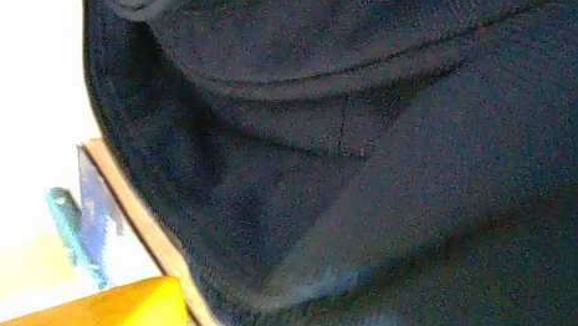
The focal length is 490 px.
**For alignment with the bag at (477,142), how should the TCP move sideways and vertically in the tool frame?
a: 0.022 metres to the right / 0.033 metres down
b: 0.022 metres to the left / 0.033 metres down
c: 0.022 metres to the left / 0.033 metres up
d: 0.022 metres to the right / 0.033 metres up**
d: 0.022 metres to the right / 0.033 metres up

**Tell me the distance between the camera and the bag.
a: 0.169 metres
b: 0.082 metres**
b: 0.082 metres

